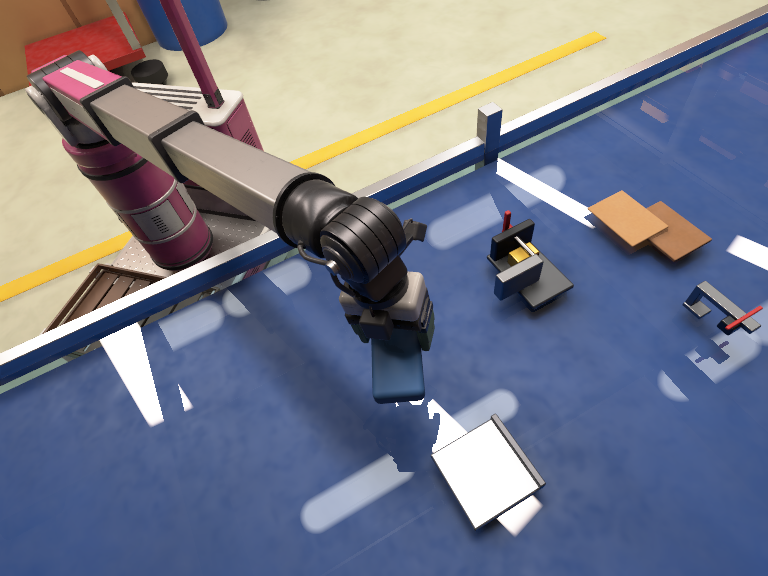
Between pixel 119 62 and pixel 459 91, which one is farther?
pixel 119 62

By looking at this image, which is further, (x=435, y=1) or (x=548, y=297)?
(x=435, y=1)

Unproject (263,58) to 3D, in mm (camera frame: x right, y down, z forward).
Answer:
(-767, -1461, 3038)

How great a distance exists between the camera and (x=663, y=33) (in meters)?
2.69

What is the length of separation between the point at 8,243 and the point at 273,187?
2.42 metres

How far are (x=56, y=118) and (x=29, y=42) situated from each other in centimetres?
253.6

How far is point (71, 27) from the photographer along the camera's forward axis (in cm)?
306.5

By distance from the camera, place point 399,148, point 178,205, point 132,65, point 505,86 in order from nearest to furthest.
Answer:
point 178,205 → point 399,148 → point 505,86 → point 132,65

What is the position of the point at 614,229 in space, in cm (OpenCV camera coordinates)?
(43.2, -11.0, 89.4)

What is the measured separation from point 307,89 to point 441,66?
0.79 metres

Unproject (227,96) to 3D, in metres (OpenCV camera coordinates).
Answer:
(-0.504, -0.617, 1.536)

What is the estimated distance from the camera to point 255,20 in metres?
3.36

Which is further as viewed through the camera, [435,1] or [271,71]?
[435,1]

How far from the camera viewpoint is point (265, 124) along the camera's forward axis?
103.18 inches

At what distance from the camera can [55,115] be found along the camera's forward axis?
121.9 centimetres

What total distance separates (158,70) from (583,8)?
2633 mm

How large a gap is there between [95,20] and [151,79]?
27.07 inches

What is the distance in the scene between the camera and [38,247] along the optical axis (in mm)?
2256

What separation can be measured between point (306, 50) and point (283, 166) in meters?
2.83

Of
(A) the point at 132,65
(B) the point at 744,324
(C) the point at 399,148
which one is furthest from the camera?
(A) the point at 132,65

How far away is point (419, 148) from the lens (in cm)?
235.5

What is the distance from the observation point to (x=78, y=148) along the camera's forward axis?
1.30 meters

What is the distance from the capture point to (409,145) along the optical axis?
237.7cm
